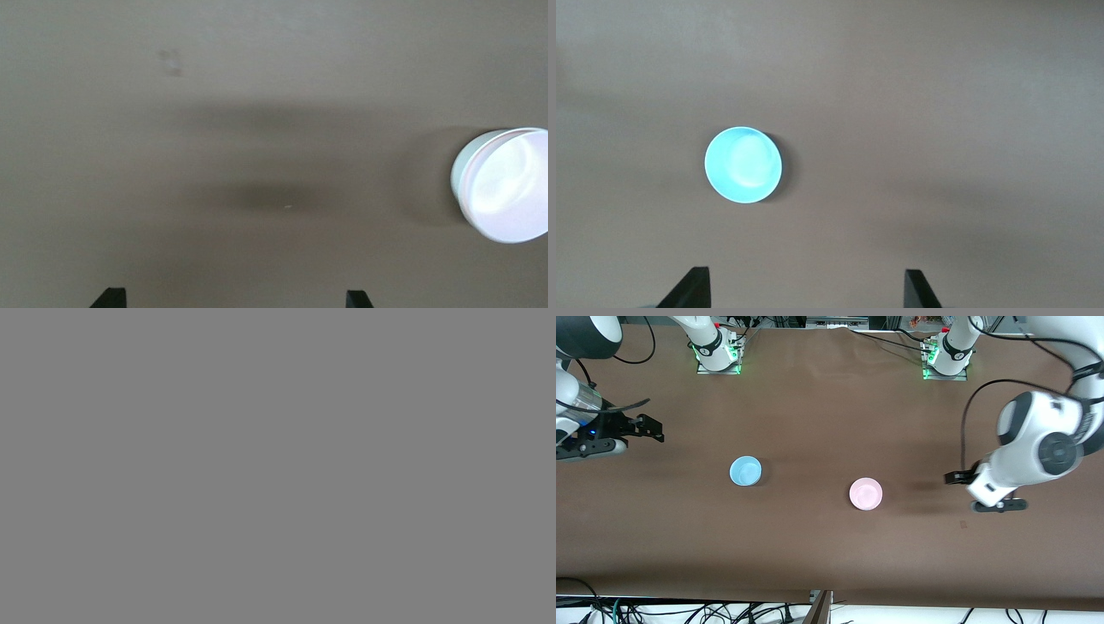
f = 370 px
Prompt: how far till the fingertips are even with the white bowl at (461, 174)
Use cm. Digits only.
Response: 24.6

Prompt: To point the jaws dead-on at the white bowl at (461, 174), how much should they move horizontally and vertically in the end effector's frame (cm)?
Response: right 23.1 / up 2.2

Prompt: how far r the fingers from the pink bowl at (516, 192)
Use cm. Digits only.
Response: 40.3

